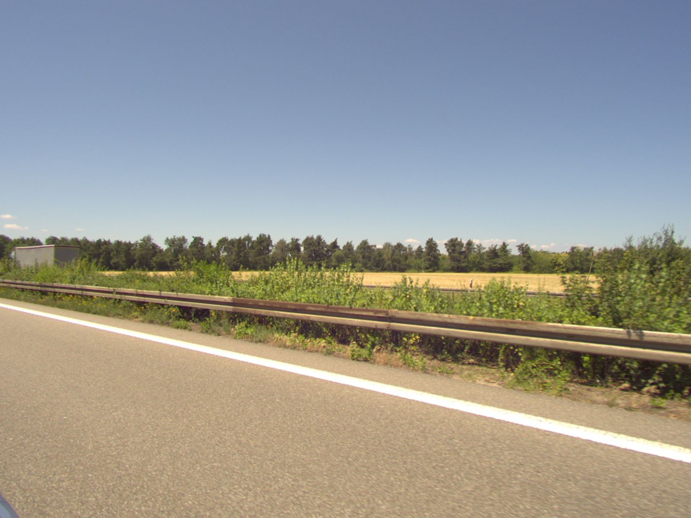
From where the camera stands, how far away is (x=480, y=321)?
6.03 meters

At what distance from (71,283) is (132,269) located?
7.15ft

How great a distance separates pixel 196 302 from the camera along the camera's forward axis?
1047 centimetres

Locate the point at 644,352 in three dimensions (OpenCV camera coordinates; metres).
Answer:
(3.15, 0.96, 4.87)

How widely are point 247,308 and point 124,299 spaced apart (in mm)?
5361

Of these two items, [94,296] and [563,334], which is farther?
[94,296]

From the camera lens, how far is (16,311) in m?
13.9

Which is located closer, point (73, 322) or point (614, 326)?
point (614, 326)

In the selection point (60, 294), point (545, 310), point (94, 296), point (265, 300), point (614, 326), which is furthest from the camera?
point (60, 294)

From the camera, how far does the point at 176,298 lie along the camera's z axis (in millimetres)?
10936

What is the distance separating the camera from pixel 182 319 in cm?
1201

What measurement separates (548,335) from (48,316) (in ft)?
42.2

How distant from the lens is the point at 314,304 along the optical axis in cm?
827

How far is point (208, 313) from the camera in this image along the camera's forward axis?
1119cm

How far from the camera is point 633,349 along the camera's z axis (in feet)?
16.2

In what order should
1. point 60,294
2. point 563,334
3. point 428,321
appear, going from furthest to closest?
point 60,294, point 428,321, point 563,334

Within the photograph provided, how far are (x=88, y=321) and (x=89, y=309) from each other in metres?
2.06

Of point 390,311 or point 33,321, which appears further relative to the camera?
point 33,321

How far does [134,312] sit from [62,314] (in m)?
2.79

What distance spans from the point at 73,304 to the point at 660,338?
52.3ft

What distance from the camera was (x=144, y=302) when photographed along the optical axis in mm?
12327

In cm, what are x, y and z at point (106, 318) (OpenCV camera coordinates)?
(-626, 151, 1179)

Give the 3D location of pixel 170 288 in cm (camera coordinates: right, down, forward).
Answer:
(-455, 74, 1170)
